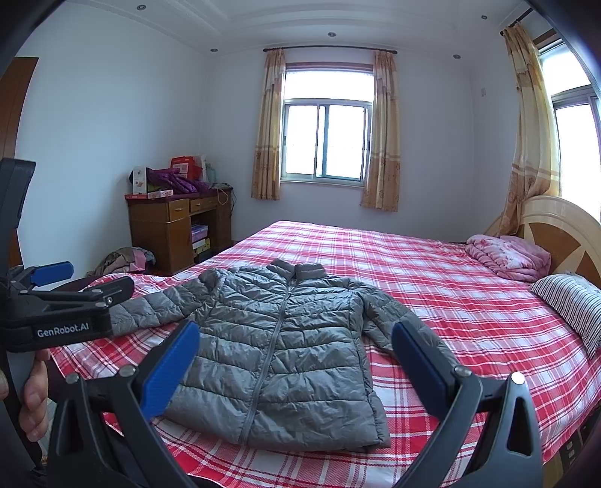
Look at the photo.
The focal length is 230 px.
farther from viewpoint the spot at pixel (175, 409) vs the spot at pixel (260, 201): the spot at pixel (260, 201)
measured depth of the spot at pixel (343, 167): 2.4 metres
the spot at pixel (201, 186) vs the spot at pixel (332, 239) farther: the spot at pixel (201, 186)
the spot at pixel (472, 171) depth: 1.9 metres
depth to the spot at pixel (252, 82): 2.2 metres
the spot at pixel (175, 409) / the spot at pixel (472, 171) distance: 3.0 metres
